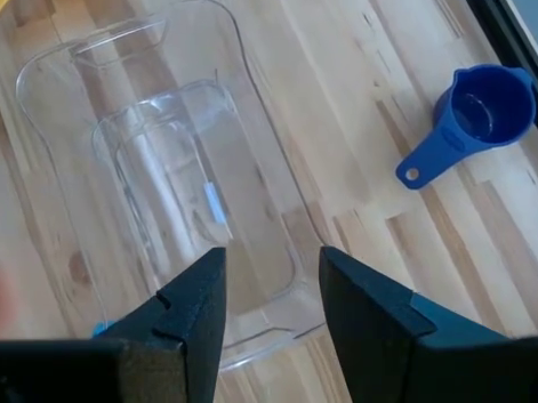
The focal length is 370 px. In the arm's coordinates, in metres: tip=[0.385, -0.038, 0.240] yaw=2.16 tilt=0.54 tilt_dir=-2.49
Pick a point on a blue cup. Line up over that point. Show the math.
Blue cup: at (484, 107)
Going straight down, the gripper lands at: (262, 265)
Gap right in the picture ≈ 0.222 m
Gap up in the picture ≈ 0.156 m
Picture right, in the arm's axes = (cos(yaw), sin(yaw)) = (cos(2.16), sin(2.16)) = (-0.556, 0.831)
Picture up, in the arm's axes = (-sin(yaw), cos(yaw)) = (-0.831, -0.556)
Move = gap right × picture right + gap up × picture up = 0.222 × (-0.556, 0.831) + 0.156 × (-0.831, -0.556) = (-0.253, 0.098) m
Target = tip + move = (0.385, -0.038) + (-0.253, 0.098) = (0.132, 0.060) m
Distance to move = √((-0.253)² + 0.098²) = 0.271 m
Lined up before moving (within 0.02 m)? 0.271 ≥ 0.02, so no
